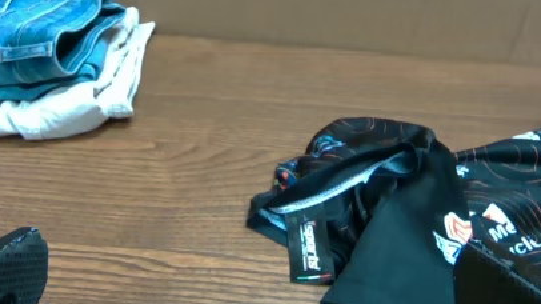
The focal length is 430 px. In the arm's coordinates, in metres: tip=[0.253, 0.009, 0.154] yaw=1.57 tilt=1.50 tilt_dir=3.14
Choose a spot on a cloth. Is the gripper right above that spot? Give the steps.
Cloth: pixel (71, 111)
Where the gripper would land: below the image
Gap right in the image ≈ -0.149 m
Gap up in the image ≈ 0.253 m
Image right, in the arm's axes = (cos(yaw), sin(yaw)) = (cos(1.57), sin(1.57)) = (0.001, 1.000)
Image up, in the arm's axes = (-sin(yaw), cos(yaw)) = (-1.000, 0.001)
Move = gap right × image right + gap up × image up = -0.149 × (0.001, 1.000) + 0.253 × (-1.000, 0.001) = (-0.253, -0.149) m
Target = tip + move = (0.253, 0.009) + (-0.253, -0.149) = (0.000, -0.140) m
Length of the move = √((-0.253)² + (-0.149)²) = 0.294 m
Lined up (within 0.02 m)? 0.294 ≥ 0.02, so no
